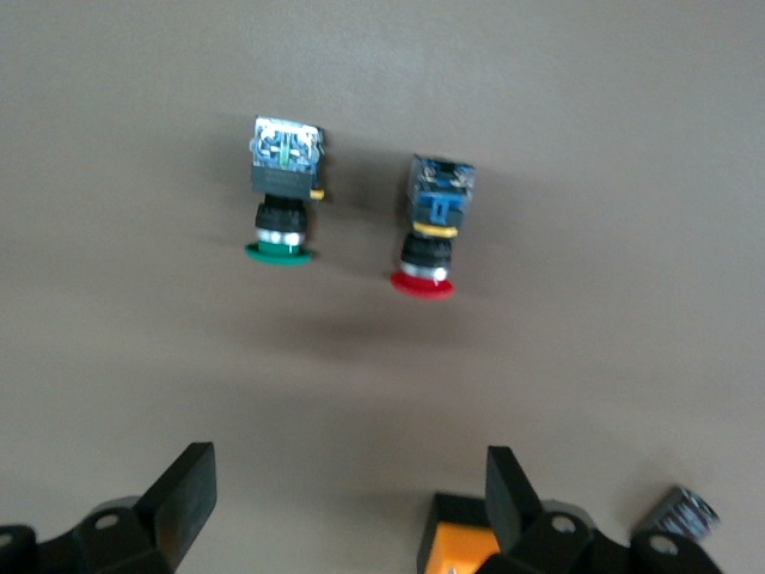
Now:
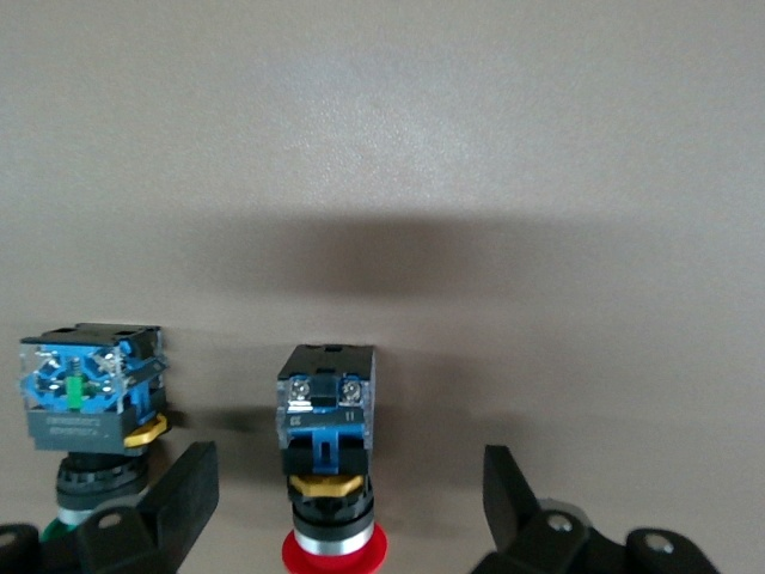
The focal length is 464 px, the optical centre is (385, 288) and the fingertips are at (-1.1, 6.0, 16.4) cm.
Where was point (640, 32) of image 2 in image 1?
out of view
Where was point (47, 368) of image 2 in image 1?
[269, 138]
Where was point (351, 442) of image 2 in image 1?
[455, 209]
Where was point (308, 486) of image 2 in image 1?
[427, 227]
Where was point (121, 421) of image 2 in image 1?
[311, 179]
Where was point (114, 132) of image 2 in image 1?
out of view
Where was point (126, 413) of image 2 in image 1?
[313, 174]
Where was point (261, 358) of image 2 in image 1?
[386, 161]
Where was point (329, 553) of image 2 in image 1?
[421, 275]
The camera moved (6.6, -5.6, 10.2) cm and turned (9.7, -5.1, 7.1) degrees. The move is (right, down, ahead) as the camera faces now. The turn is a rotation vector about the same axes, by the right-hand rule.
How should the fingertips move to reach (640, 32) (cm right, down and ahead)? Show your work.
In image 1: out of view, so can't triangulate
Depth by eye ~ 14.9 cm
Right of the camera = (x - centre x) * depth / focal length = (640 - 385) * 14.9 / 464 = 8.2 cm
Down from the camera = (y - centre y) * depth / focal length = (32 - 288) * 14.9 / 464 = -8.2 cm
From the fingertips = (right, down, depth) - fingertips = (8.2, -8.2, 14.9) - (-1.1, 6.0, 16.4) = (9.3, -14.2, -1.5) cm
Between the fingers? no
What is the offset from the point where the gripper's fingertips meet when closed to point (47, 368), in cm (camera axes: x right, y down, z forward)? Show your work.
In image 1: (269, 138)
Lens distortion: small
Corrected for the turn = (269, 138) rotated by (-9.7, 5.1, -7.1) degrees = (304, 235)
Disparity in x = 304 - 47 = 257 px
Pixels from centre = 304 - 385 = -81 px
Depth = (focal length * move right - pixels from centre * move ahead) / disparity = (464 * 6.6 - (-81) * 10.2) / 257 = (3062.4 - (-826.2)) / 257 = 3888.6 / 257 = 15.1 cm
Right of the camera ~ -11.2 cm
Down from the camera ~ 2.6 cm
From the fingertips = (right, down, depth) - fingertips = (-11.2, 2.6, 15.1) - (-1.1, 6.0, 16.4) = (-10.1, -3.4, -1.3) cm
Between the fingers? no
